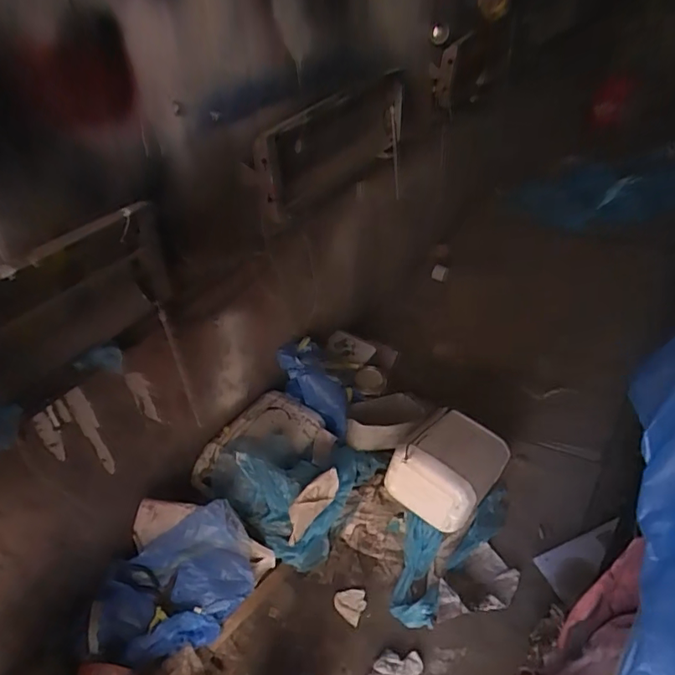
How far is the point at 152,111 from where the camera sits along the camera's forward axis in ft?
3.37

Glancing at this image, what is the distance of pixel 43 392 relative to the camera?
2.977 feet

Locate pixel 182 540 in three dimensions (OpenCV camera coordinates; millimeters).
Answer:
(-350, 458, 1185)

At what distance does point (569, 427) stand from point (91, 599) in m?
1.39

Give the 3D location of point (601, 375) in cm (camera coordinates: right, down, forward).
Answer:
(84.2, 12.1, 167.6)

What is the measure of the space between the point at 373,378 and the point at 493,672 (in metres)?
0.80

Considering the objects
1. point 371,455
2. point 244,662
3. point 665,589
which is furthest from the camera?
point 371,455

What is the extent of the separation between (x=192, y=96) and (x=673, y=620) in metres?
1.19

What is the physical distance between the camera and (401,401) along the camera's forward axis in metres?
1.57

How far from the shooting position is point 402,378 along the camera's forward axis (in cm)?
181.9

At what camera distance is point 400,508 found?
135.3 centimetres

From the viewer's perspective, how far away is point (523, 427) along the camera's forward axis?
171.3cm

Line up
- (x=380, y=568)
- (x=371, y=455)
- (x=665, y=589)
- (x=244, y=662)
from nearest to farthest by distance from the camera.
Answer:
(x=665, y=589) → (x=244, y=662) → (x=380, y=568) → (x=371, y=455)

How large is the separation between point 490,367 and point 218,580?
1123 millimetres

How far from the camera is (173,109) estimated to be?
3.461 ft

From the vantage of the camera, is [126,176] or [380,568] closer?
[126,176]

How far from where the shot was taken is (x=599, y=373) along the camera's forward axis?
1684 mm

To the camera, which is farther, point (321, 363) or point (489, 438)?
point (321, 363)

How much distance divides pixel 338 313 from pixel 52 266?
3.170 ft

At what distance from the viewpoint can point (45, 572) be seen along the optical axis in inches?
42.28

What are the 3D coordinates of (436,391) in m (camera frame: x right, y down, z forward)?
(0.341, 0.186, 1.809)

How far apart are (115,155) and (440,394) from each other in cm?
125.2

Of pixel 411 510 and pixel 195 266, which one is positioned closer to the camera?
pixel 195 266
